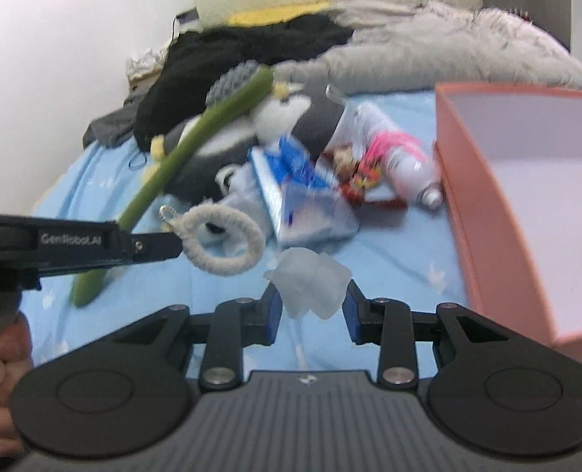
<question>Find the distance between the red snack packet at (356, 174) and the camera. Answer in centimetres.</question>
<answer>Maybe 38 centimetres.</answer>
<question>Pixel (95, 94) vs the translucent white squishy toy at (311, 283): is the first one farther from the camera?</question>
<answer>yes</answer>
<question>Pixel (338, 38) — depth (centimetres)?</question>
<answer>72 centimetres, roughly.</answer>
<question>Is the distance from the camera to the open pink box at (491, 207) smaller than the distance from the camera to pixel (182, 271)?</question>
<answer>yes</answer>
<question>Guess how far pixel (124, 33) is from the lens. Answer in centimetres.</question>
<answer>Maybe 140 centimetres.</answer>
